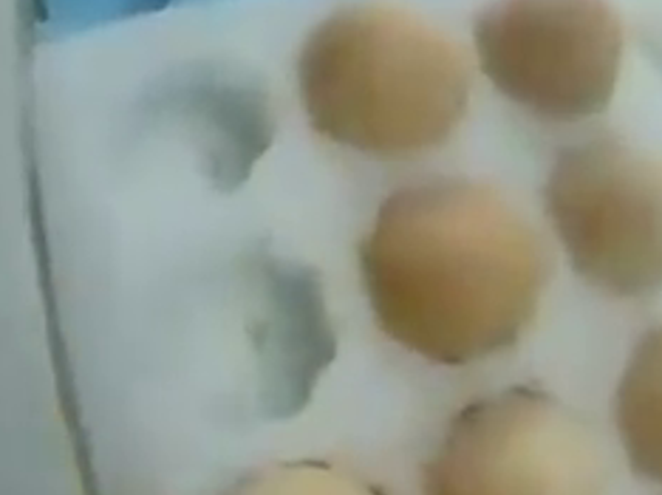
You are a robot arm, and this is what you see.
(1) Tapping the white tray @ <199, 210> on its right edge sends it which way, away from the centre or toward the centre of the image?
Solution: away from the centre
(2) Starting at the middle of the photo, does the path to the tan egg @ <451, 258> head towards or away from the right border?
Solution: towards
